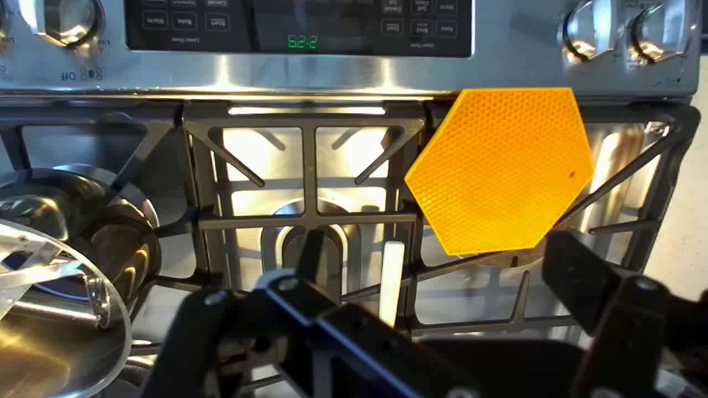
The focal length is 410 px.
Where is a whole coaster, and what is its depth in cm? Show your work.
Location: (503, 171)
Opposite edges: (404, 178), (592, 160)
Apparent size = √((592 − 404)² + (178 − 160)²) = 189 px
True size ≈ 18.3 cm
Depth = focal length × true size / apparent size = 410 × 18.3 / 189 = 39.7 cm
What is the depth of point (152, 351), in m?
0.461
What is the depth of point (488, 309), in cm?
51.8
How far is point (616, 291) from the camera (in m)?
0.115
